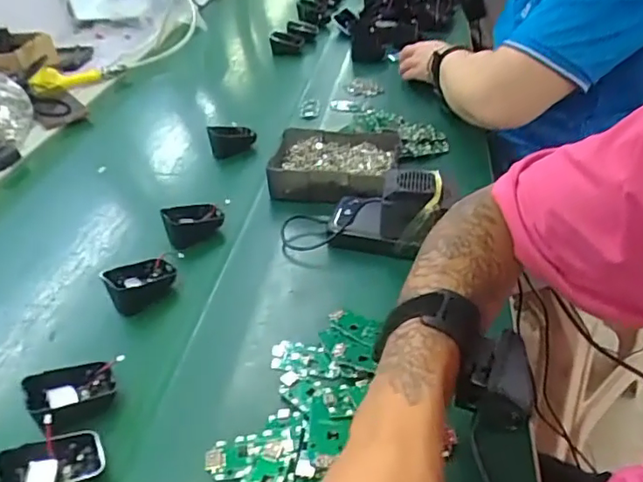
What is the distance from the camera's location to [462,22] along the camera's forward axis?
50.34 inches

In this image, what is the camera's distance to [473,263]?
1.216 feet

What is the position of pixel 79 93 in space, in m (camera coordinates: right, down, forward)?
(-0.490, -0.298, 1.125)

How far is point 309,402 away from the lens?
450 mm

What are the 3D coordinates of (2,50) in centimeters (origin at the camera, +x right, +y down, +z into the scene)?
(-60.8, -36.4, 105.7)

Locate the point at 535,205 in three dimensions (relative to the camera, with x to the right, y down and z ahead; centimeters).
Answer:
(14.5, -2.4, 37.7)

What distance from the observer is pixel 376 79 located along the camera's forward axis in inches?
40.22

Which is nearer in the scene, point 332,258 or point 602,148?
point 602,148

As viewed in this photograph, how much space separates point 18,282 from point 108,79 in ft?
1.55

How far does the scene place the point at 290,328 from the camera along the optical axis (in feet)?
1.71

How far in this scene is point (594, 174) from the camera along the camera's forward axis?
1.109 ft

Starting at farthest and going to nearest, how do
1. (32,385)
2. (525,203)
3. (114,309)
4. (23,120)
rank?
(23,120) → (114,309) → (32,385) → (525,203)

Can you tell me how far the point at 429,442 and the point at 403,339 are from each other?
69mm

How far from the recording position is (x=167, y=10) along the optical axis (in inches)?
60.64

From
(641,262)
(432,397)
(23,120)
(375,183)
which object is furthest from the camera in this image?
(23,120)

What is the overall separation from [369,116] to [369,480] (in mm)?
689

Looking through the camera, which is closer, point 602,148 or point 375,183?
point 602,148

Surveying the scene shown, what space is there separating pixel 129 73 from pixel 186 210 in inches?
23.39

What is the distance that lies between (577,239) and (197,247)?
0.43 metres

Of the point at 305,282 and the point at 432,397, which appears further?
the point at 305,282

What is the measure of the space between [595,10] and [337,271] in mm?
458

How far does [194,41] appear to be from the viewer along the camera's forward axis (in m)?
1.34

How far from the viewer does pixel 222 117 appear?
1383mm
